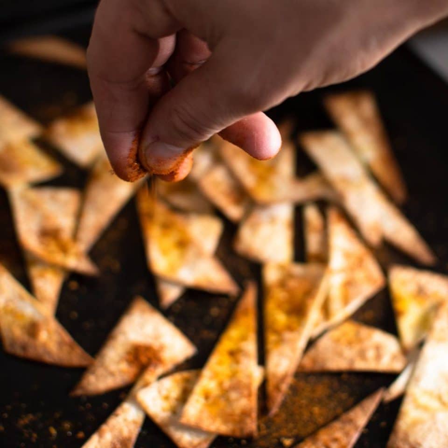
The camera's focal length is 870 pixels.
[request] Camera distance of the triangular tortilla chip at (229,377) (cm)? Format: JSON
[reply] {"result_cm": 36.2}
